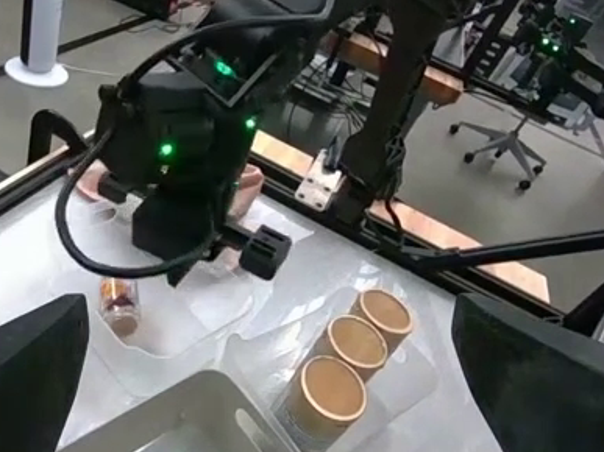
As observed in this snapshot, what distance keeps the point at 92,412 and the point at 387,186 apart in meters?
0.510

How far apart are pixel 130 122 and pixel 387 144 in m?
0.427

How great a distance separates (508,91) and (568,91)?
0.195 metres

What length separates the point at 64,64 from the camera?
101.37 inches

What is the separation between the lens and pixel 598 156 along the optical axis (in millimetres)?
4793

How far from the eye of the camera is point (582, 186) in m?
4.159

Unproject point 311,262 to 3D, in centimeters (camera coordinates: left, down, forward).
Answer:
(-1.0, 5.2, 72.1)

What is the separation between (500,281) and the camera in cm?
86.0

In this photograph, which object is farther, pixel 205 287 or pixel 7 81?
pixel 7 81

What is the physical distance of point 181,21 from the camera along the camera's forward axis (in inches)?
142.46

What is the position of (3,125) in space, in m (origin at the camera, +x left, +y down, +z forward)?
(1.271, -0.433, 2.001)

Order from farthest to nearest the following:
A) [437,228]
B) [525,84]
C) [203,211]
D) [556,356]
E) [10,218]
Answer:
[525,84], [437,228], [10,218], [203,211], [556,356]

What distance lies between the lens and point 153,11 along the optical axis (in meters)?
3.491

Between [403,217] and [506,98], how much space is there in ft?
4.182

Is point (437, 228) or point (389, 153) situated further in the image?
point (437, 228)

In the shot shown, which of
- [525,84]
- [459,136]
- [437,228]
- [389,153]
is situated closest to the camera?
[389,153]

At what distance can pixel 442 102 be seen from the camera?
1.791m

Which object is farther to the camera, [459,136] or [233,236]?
[459,136]

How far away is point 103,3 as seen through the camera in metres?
3.379

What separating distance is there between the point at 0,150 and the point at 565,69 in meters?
2.106

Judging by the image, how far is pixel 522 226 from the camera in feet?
10.713

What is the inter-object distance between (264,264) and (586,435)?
359 mm

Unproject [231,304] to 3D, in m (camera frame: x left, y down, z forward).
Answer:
(0.085, 0.094, 0.597)
